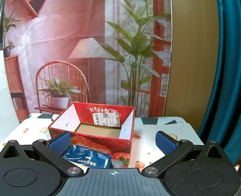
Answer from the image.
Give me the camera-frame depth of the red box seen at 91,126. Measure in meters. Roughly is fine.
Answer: 0.65 m.
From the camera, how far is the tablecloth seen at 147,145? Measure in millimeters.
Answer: 536 mm.
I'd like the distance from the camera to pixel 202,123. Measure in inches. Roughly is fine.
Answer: 26 in.
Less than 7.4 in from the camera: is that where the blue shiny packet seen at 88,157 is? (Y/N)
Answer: N.
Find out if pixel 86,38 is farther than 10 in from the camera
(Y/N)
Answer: Y.
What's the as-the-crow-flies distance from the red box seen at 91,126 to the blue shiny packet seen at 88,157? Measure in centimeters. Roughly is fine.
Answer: 30 cm.
